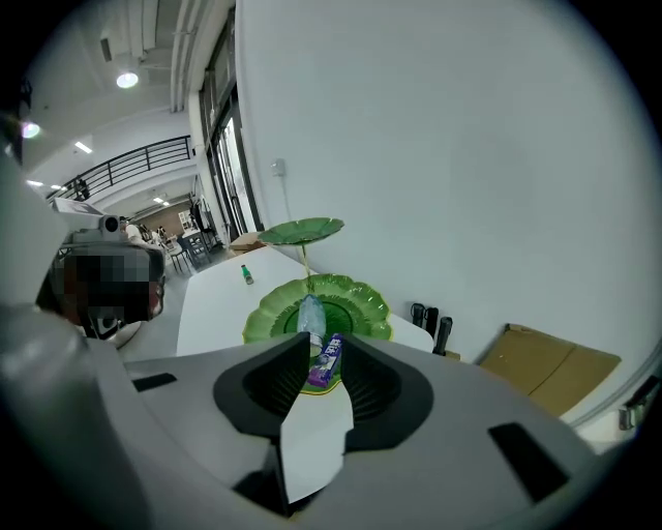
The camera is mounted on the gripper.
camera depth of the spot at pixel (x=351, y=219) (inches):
24.1
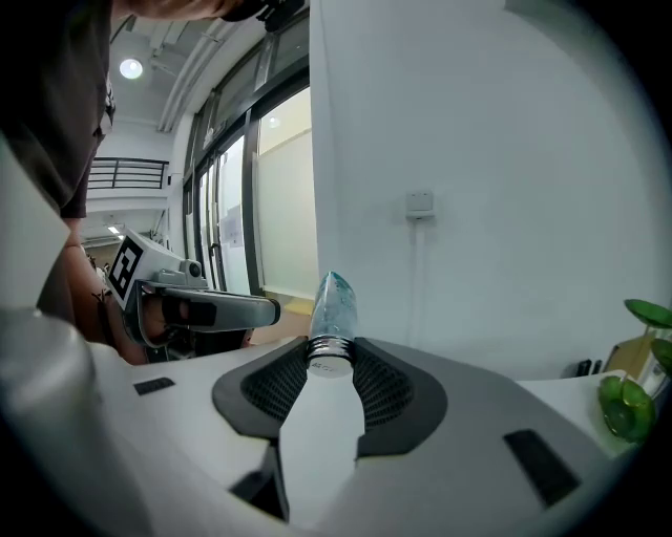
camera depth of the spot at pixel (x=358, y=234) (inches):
22.7
